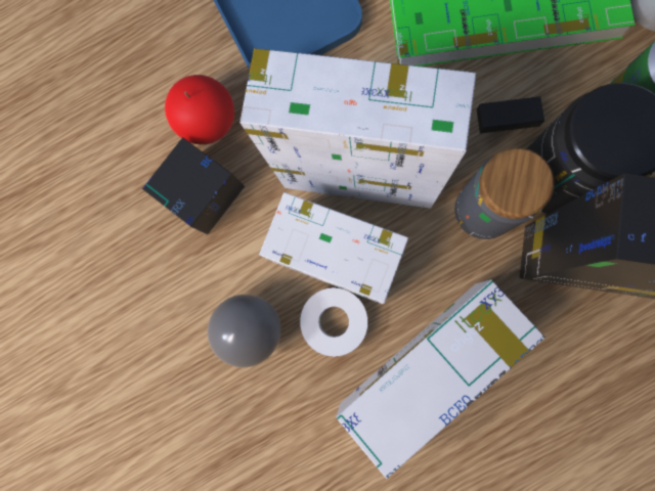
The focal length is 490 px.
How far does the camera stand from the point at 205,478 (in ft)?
1.70

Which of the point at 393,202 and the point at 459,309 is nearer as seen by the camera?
the point at 459,309

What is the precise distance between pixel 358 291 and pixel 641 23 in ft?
1.43

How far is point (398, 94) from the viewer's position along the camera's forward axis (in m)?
0.35

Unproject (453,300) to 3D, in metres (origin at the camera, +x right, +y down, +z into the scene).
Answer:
(0.135, 0.058, 0.521)

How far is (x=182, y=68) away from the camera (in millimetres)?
582

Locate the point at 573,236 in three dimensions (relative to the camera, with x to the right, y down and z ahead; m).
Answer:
(0.196, -0.007, 0.389)

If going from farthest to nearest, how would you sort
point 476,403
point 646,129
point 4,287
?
point 4,287
point 476,403
point 646,129

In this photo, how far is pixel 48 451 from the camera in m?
0.54

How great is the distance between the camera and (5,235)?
1.879ft

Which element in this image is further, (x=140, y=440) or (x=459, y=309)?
(x=140, y=440)

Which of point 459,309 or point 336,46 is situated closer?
point 459,309

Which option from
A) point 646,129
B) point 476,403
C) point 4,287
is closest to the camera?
point 646,129

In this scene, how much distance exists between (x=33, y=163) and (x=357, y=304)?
0.42 meters

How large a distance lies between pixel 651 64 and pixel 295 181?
0.34 metres

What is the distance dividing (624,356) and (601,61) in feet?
1.05

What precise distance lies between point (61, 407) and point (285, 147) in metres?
0.39

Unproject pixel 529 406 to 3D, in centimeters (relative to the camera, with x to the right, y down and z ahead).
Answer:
(20.7, 16.5, 50.1)

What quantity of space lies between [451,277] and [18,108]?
54.9 centimetres

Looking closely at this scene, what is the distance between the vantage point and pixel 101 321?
1.804 ft

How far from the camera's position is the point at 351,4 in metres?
0.57

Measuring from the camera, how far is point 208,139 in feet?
1.73

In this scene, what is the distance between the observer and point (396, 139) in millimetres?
346
